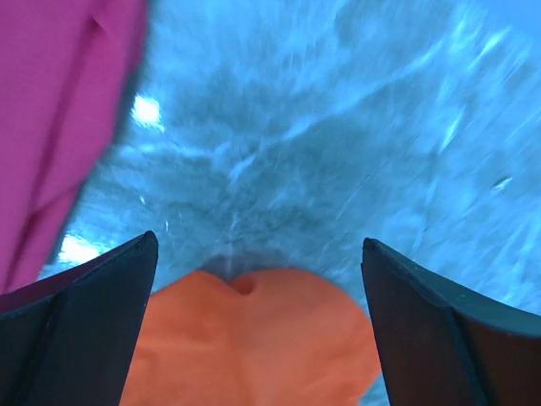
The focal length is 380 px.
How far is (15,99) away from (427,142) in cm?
23.1

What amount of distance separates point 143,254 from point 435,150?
0.202m

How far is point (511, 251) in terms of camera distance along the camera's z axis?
283 mm

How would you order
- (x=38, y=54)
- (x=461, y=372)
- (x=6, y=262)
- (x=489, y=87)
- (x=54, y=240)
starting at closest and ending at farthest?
1. (x=461, y=372)
2. (x=38, y=54)
3. (x=6, y=262)
4. (x=54, y=240)
5. (x=489, y=87)

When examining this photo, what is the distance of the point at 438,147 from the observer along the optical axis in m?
0.251

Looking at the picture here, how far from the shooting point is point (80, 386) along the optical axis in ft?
0.304

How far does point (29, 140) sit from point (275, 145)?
0.126 metres

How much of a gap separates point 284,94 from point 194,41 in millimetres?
58

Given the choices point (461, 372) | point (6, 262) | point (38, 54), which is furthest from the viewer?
point (6, 262)

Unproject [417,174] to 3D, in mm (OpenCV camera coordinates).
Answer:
(99, -19, 252)

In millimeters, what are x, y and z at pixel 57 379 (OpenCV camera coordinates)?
(-47, 39, 83)

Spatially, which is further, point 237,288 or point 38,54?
point 237,288

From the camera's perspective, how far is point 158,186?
8.59 inches

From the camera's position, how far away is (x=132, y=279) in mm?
126

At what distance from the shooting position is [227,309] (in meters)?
0.244

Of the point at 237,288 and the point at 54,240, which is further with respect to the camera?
the point at 237,288

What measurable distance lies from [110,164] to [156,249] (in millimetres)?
80

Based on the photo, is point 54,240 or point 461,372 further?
point 54,240

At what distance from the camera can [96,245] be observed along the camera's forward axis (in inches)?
8.59

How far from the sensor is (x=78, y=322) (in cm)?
9.1

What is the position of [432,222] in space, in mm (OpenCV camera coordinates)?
(114, 13, 262)

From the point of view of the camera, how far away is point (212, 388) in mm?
255

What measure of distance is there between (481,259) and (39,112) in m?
0.294
